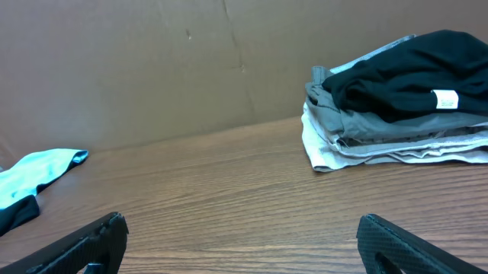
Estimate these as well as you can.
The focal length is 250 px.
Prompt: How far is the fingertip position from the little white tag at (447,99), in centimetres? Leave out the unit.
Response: 39.4

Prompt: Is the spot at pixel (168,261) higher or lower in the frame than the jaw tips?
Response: lower

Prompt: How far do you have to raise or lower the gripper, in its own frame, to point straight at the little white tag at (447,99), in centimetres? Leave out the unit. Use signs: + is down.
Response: 2.5

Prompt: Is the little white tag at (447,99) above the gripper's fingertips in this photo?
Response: yes

